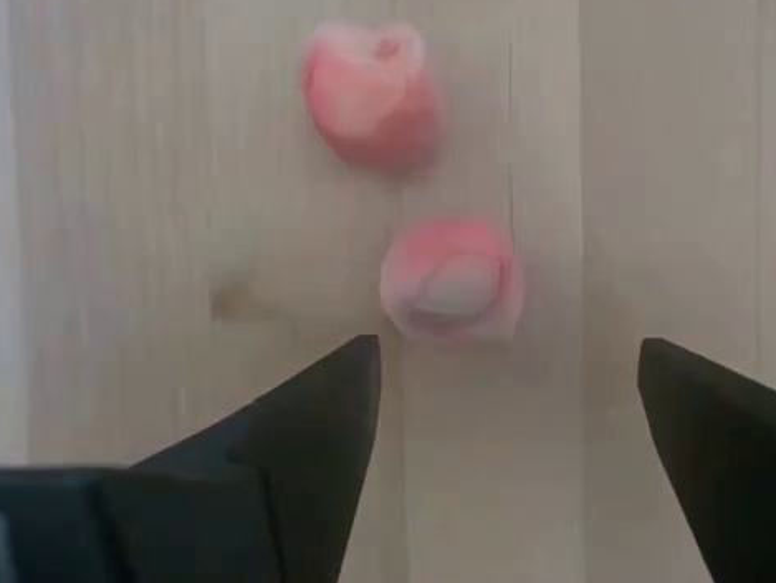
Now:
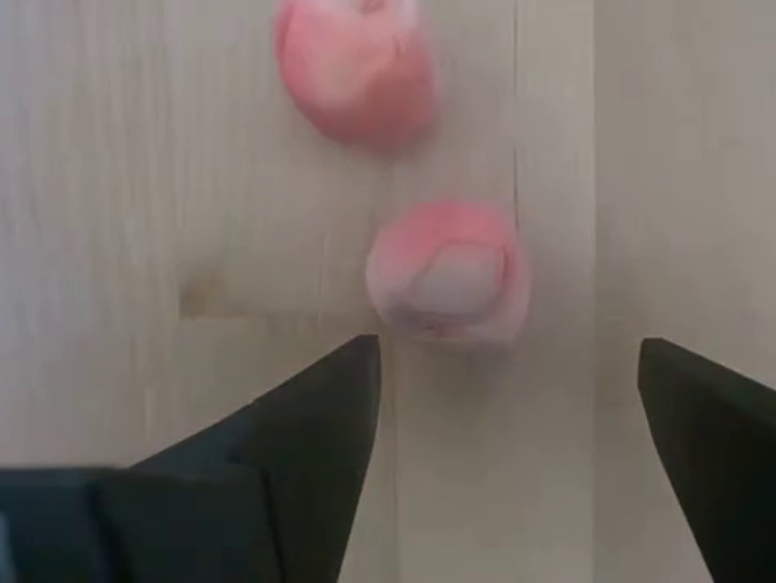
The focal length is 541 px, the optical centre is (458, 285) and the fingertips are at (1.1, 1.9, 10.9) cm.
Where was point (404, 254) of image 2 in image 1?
[413, 264]
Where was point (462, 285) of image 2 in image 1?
[464, 290]
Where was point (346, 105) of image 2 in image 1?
[363, 136]
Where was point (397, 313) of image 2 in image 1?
[406, 316]
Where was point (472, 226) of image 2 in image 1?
[472, 238]
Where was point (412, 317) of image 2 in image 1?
[419, 319]
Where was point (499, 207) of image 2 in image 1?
[496, 221]
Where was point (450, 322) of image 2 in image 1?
[453, 323]
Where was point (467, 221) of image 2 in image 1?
[468, 234]
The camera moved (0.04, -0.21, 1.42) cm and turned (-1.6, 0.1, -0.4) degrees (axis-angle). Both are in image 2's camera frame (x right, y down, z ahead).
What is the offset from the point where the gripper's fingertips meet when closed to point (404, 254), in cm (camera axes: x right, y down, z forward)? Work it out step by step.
In image 1: (413, 264)
Lens distortion: small
Corrected for the turn = (413, 264) rotated by (1.6, -0.1, 0.4) degrees = (412, 249)
Parallax in x = 412 − 404 = 8 px, too small to triangulate
Depth ≈ 9.6 cm
Right of the camera = (x − centre x) × depth ÷ focal length = (404 − 458) × 9.6 ÷ 541 = -1.0 cm
Down from the camera = (y − centre y) × depth ÷ focal length = (254 − 285) × 9.6 ÷ 541 = -0.6 cm
From the fingertips = (right, down, depth) − fingertips = (-1.0, -0.6, 9.6) − (1.1, 1.9, 10.9) = (-2.1, -2.5, -1.3) cm
Between the fingers? no
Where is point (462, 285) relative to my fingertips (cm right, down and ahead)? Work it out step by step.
In image 1: (464, 290)
Lens distortion: small
Corrected for the turn = (464, 290) rotated by (1.6, -0.1, 0.4) degrees = (463, 275)
Parallax in y = 275 − 285 = -10 px
Pixels from centre = 275 − 285 = -10 px
Depth = (focal length × move down − pixels from centre × move ahead) ÷ parallax = (541 × (-0.21) − (-10) × 1.42) ÷ (-10) = (-113.61 − (-14.2)) ÷ (-10) = -99.41 ÷ (-10) = 9.9 cm
Right of the camera = (x − centre x) × depth ÷ focal length = (462 − 458) × 9.9 ÷ 541 = 0.1 cm
Down from the camera = (y − centre y) × depth ÷ focal length = (285 − 285) × 9.9 ÷ 541 = 0.0 cm
From the fingertips = (right, down, depth) − fingertips = (0.1, 0.0, 9.9) − (1.1, 1.9, 10.9) = (-1.0, -1.9, -1.0) cm
Between the fingers? no
